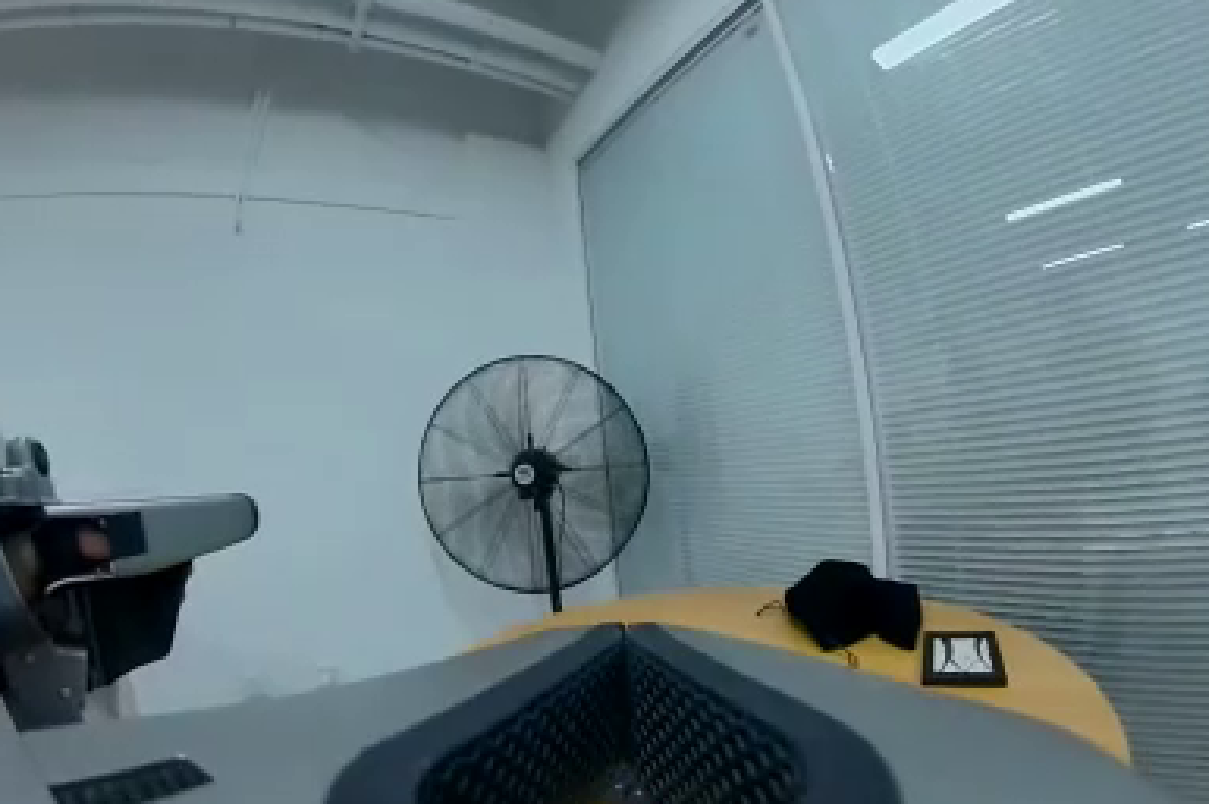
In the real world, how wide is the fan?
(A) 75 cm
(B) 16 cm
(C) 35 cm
A
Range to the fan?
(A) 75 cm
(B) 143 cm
B
